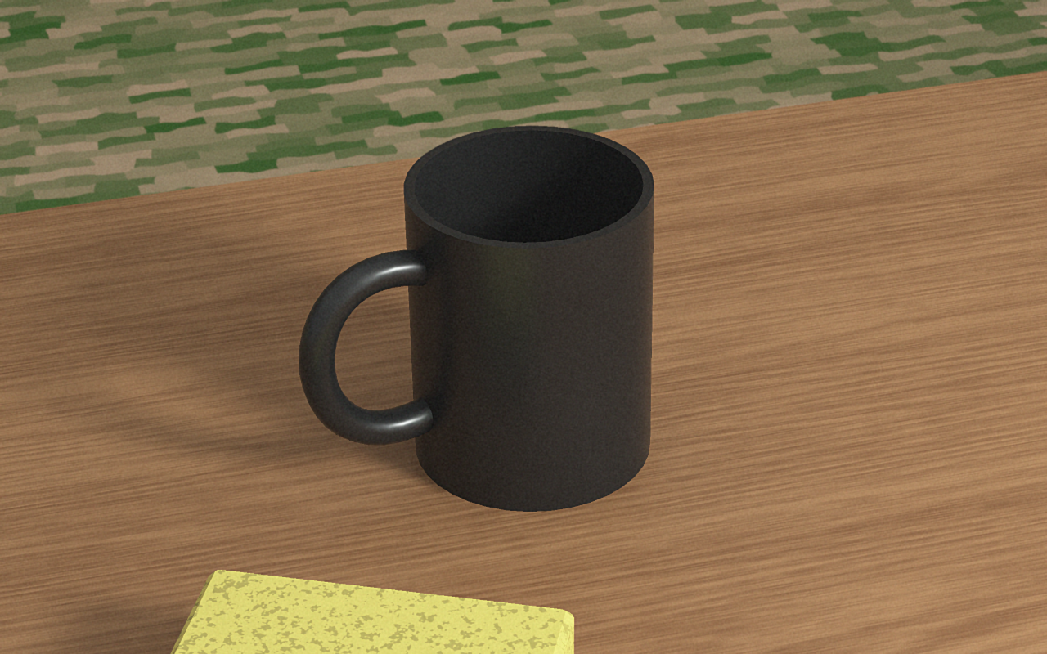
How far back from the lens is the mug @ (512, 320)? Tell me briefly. From the lens, the mug @ (512, 320) is about 67.7 cm away.
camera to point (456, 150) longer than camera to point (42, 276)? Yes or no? No.
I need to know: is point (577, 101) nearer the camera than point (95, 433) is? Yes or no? No.
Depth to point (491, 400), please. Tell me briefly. From the lens, point (491, 400) is about 69.3 cm away.
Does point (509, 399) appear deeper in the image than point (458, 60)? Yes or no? No.
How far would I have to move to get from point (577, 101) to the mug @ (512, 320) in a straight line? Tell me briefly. Between point (577, 101) and the mug @ (512, 320), the distance is 198.2 cm.
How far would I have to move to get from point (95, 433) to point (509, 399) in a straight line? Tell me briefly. The distance of point (95, 433) from point (509, 399) is about 13.6 cm.
